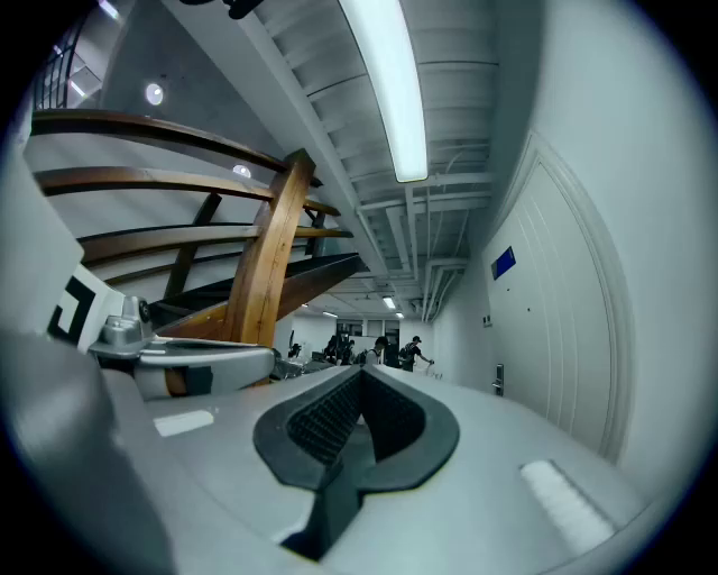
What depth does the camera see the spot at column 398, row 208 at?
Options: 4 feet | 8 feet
4 feet
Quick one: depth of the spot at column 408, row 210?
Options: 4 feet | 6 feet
4 feet
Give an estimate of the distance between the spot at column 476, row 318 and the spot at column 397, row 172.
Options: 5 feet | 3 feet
5 feet
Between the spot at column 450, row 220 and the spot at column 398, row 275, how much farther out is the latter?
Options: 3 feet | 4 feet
3 feet
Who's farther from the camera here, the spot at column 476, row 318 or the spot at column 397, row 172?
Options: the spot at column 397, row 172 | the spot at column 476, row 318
the spot at column 476, row 318
